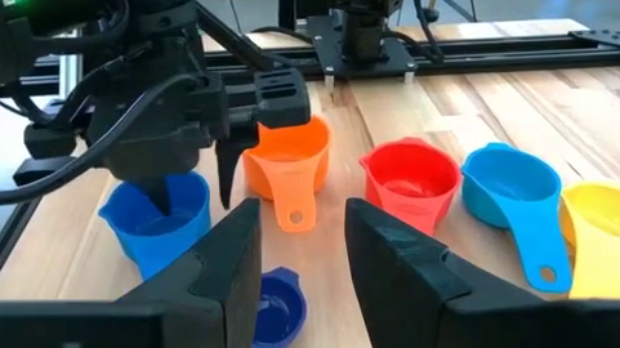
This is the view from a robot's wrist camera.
L/R offset from the fingertips to the dark blue cup at <170, 237>: Left by 81 millimeters
the dark blue cup at <170, 237> vertical alignment error from the tool axis, hand camera: Down by 108 millimeters
the red cup at <414, 175> lateral position vs fingertips: Right by 117 millimeters
jaw alignment to the yellow cup at <614, 223>: Right by 261 millimeters, down by 122 millimeters
jaw tips to the yellow cup at <614, 223> forward along the approach axis: 191 millimeters
